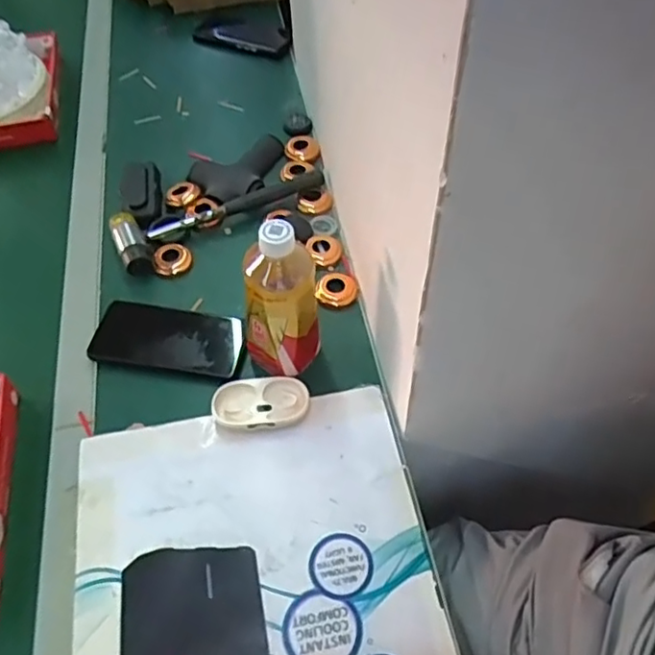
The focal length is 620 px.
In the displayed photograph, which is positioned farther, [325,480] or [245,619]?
[325,480]

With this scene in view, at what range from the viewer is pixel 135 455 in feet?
1.969

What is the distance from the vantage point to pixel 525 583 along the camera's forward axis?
1.663ft

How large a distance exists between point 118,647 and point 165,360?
0.272m

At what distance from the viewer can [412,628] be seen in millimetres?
516

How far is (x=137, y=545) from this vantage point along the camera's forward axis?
55.8 centimetres

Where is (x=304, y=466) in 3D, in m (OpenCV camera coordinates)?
(-0.022, 0.134, 0.599)

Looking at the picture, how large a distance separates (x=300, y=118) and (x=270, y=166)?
0.315 feet

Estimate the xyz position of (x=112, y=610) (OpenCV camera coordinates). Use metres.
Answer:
(-0.183, 0.241, 0.529)

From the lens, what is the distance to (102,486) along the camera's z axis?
0.587 meters

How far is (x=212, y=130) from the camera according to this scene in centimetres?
90.7

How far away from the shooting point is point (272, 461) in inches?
23.68

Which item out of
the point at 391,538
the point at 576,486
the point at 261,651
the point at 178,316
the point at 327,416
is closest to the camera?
the point at 261,651

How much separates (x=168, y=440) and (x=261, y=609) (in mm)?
182

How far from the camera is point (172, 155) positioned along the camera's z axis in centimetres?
86.2

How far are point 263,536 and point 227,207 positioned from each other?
0.411 meters

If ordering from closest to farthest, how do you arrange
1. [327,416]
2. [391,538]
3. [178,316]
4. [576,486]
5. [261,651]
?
[261,651] → [391,538] → [327,416] → [178,316] → [576,486]

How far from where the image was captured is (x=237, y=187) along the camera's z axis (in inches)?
32.82

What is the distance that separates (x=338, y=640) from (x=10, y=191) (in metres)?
0.788

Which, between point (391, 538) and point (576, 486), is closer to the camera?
point (391, 538)

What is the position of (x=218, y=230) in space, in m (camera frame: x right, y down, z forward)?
(-0.141, -0.125, 0.806)

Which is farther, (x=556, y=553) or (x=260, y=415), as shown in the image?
(x=260, y=415)

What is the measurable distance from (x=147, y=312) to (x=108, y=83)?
466 mm
